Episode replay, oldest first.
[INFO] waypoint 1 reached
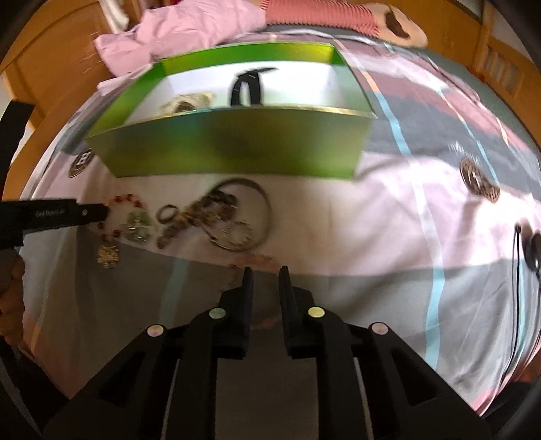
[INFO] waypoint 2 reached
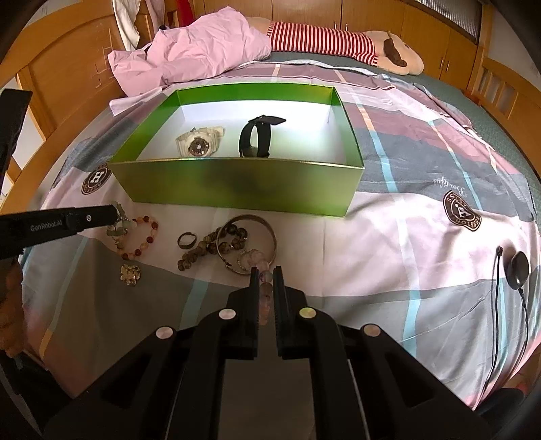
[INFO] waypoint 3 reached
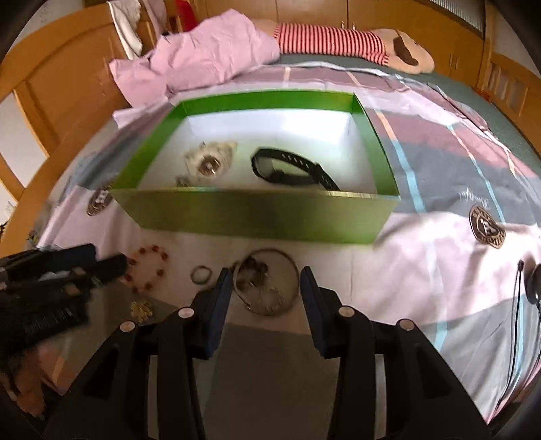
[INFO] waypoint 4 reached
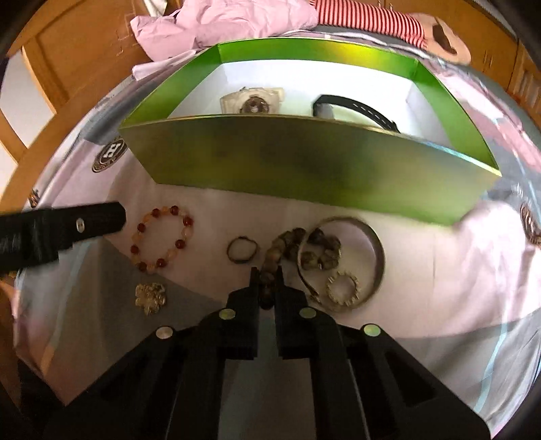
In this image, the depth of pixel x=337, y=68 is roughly 8 inches.
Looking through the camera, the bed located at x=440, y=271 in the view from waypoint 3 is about 6 inches away.
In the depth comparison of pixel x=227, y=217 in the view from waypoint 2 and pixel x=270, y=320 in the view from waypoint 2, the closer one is pixel x=270, y=320 in the view from waypoint 2.
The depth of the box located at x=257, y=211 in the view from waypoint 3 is 7 inches.
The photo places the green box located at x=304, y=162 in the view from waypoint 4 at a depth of 5 inches.
